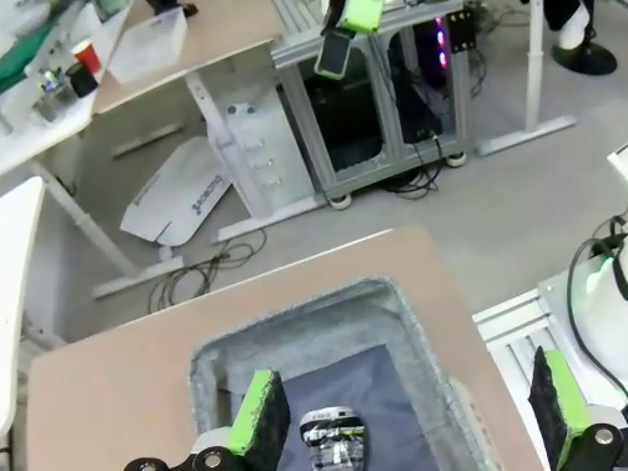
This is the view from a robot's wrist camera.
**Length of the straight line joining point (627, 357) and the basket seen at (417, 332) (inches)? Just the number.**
12

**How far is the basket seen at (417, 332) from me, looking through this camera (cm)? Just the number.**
37

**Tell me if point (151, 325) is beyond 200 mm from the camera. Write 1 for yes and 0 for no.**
1

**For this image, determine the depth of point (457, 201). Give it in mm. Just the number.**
1622

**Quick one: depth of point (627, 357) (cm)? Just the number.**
44

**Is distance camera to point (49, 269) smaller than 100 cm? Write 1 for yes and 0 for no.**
0

